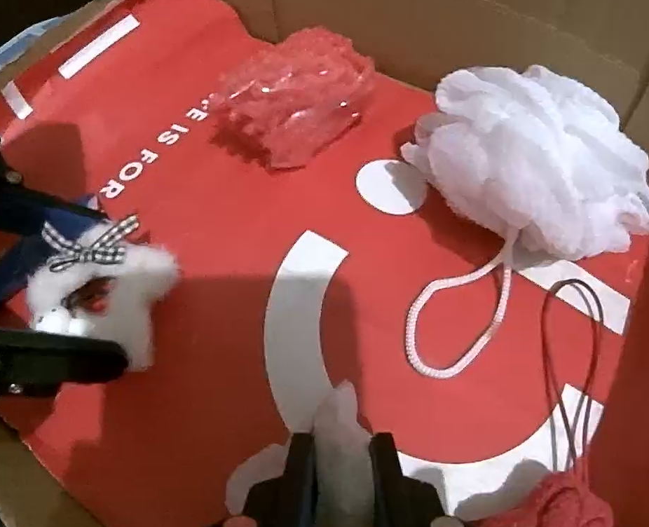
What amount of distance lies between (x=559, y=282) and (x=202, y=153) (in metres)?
0.177

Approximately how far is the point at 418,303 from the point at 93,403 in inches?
5.03

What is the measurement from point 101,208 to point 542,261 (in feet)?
0.671

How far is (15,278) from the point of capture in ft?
0.527

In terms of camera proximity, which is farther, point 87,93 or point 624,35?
point 87,93

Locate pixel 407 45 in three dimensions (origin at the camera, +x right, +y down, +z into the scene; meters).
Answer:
(0.044, -0.122, 0.214)

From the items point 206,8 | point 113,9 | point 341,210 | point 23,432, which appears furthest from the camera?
point 206,8

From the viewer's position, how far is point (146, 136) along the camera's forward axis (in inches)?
8.63

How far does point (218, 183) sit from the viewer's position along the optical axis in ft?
0.633

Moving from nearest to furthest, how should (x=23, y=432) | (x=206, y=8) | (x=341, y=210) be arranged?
(x=23, y=432), (x=341, y=210), (x=206, y=8)

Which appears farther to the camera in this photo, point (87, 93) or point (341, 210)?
point (87, 93)

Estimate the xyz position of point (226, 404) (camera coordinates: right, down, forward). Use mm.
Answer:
(-34, 47, 139)

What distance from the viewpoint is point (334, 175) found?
0.632 ft

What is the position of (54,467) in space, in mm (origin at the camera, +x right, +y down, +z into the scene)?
(-97, 67, 118)

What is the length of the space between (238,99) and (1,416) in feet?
0.505

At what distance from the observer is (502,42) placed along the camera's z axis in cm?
17.8

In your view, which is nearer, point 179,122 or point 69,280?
point 69,280

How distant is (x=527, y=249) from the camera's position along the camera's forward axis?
0.553 feet

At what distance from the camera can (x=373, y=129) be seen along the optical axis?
20.9 cm

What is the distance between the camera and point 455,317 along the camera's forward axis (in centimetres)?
15.5

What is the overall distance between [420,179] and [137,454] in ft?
0.536

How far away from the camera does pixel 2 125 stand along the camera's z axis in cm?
18.7

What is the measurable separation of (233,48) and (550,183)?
0.226 metres
